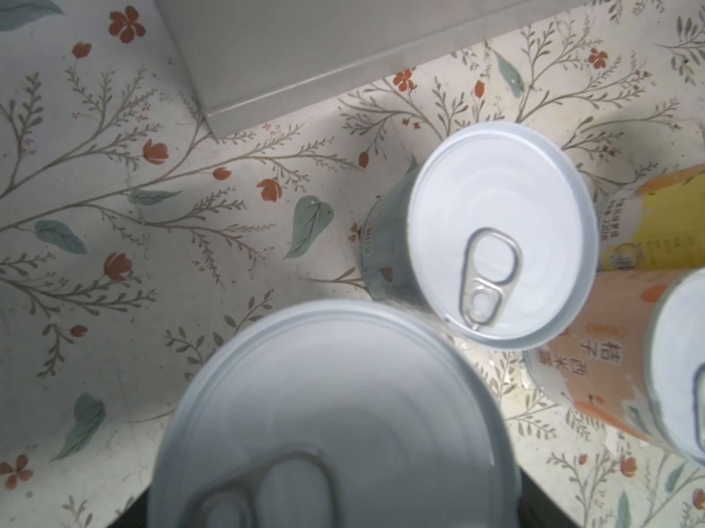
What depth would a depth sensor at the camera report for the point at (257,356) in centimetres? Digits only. 6.1
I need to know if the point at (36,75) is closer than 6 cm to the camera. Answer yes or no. no
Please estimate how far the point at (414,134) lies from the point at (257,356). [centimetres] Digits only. 14.9
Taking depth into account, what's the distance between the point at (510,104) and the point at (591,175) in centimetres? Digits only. 6.7
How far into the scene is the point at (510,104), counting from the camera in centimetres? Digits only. 18.5
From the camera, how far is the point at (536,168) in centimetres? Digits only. 11.3
